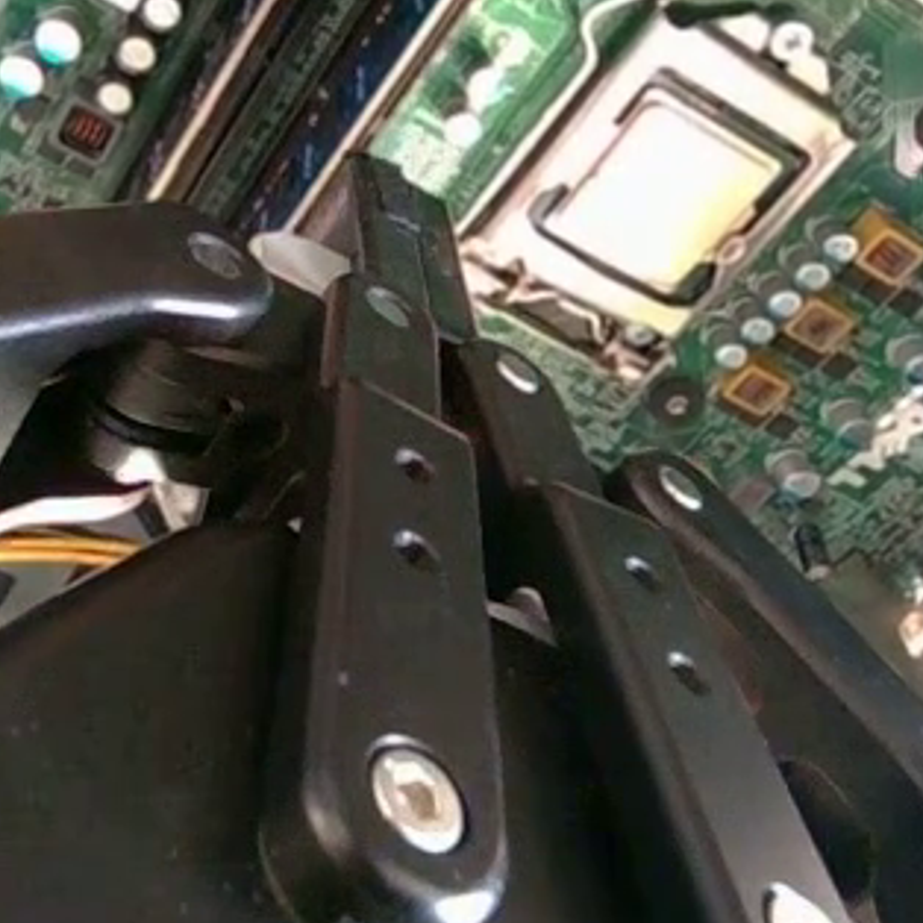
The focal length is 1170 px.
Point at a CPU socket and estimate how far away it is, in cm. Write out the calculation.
Location: (677, 154)
Edge pixels: (521, 309), (789, 25)
Apparent size = sqrt((789 - 521)**2 + (309 - 25)**2) = 390 px
Real size ~ 7.1 cm
Depth = focal length * real size / apparent size = 1170 * 7.1 / 390 = 21.3 cm
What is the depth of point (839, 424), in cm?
24.6
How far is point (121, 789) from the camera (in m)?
0.066
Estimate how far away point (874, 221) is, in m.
0.216
